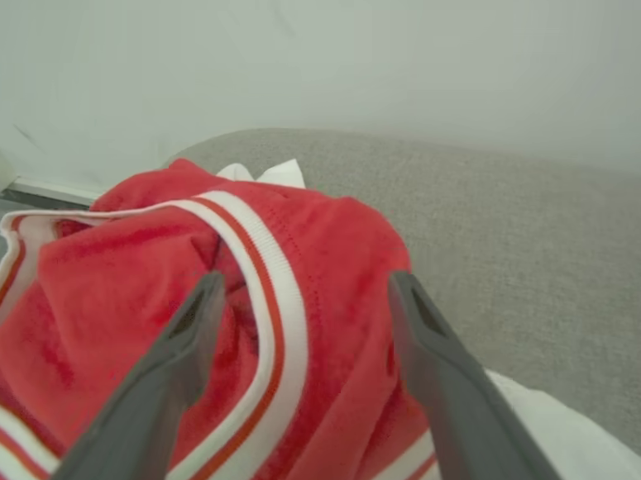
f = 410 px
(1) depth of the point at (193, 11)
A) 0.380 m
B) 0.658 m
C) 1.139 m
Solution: A
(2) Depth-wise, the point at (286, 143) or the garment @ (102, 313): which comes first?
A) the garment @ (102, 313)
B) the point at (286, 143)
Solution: A
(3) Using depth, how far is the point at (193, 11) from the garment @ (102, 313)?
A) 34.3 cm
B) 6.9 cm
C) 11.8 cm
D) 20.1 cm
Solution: A
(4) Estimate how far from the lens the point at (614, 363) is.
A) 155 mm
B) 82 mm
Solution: A
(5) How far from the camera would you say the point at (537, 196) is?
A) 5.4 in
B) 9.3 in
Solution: B
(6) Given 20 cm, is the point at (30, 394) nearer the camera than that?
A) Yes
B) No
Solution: A
